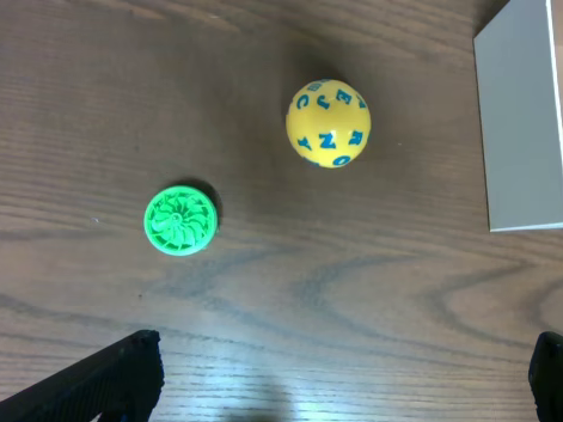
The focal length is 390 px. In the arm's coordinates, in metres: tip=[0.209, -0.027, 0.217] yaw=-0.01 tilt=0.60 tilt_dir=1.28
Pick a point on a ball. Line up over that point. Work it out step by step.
Ball: pixel (329, 112)
Where the gripper would land: (287, 289)
Offset right in the picture: about 0.022 m
Offset up in the picture: about 0.126 m
Picture right, in the arm's axes = (cos(yaw), sin(yaw)) = (cos(-0.01), sin(-0.01)) = (1.000, -0.010)
Picture up, in the arm's axes = (-sin(yaw), cos(yaw)) = (0.010, 1.000)
Move = offset right * picture right + offset up * picture up = 0.022 * (1.000, -0.010) + 0.126 * (0.010, 1.000) = (0.023, 0.126) m
Goal = tip + move = (0.209, -0.027) + (0.023, 0.126) = (0.232, 0.099) m
Length of the move = sqrt(0.023^2 + 0.126^2) = 0.128 m
Lined up already (within 0.02 m)? 0.128 >= 0.02, so no
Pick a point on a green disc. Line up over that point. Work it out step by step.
Green disc: pixel (179, 214)
Where the gripper would land: (287, 289)
Offset right in the picture: about -0.082 m
Offset up in the picture: about 0.056 m
Picture right, in the arm's axes = (cos(yaw), sin(yaw)) = (cos(-0.01), sin(-0.01)) = (1.000, -0.010)
Picture up, in the arm's axes = (-sin(yaw), cos(yaw)) = (0.010, 1.000)
Move = offset right * picture right + offset up * picture up = -0.082 * (1.000, -0.010) + 0.056 * (0.010, 1.000) = (-0.081, 0.057) m
Goal = tip + move = (0.209, -0.027) + (-0.081, 0.057) = (0.128, 0.030) m
Length of the move = sqrt((-0.081)^2 + 0.057^2) = 0.099 m
Lined up already (within 0.02 m)? 0.099 >= 0.02, so no
